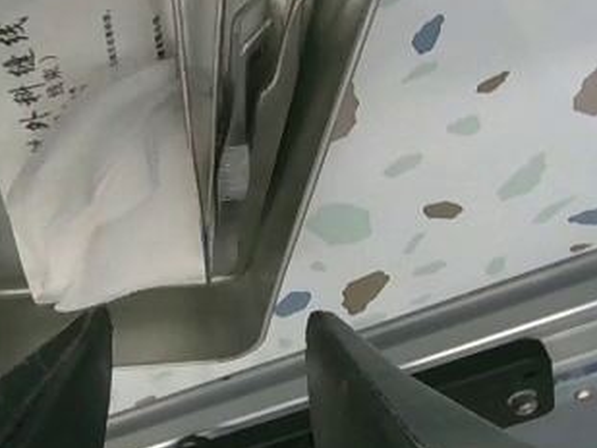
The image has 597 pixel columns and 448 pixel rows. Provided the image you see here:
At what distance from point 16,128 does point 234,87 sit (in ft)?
0.17

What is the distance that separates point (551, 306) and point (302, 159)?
0.18m

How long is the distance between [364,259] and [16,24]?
14.4 cm

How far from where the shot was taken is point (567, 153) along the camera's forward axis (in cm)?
23.6

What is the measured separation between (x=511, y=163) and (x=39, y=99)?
13.9cm

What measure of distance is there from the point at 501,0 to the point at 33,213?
12.1 centimetres

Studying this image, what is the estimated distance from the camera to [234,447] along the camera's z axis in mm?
339

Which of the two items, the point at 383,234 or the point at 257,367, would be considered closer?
the point at 383,234

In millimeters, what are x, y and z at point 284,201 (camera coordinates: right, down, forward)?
(-4, -5, 191)

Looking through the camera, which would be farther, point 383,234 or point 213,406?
point 213,406

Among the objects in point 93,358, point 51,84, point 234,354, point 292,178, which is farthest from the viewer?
point 234,354

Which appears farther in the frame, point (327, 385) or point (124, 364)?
point (124, 364)

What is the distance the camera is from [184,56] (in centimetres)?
16.6

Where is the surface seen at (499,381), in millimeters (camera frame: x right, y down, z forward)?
(86, 68, 336)

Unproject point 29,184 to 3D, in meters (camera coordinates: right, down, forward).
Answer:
(-0.063, -0.009, 0.173)

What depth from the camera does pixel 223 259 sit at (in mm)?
228

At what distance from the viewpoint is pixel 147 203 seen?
7.40 inches

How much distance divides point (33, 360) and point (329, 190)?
0.13 meters

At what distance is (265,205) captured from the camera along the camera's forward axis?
20.5cm

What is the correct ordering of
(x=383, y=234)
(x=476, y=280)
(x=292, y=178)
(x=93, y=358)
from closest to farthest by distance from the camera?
(x=93, y=358) → (x=292, y=178) → (x=383, y=234) → (x=476, y=280)

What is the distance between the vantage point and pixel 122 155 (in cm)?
17.7

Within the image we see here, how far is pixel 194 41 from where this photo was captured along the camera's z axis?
164mm

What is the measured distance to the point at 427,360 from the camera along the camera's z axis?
32.4 centimetres
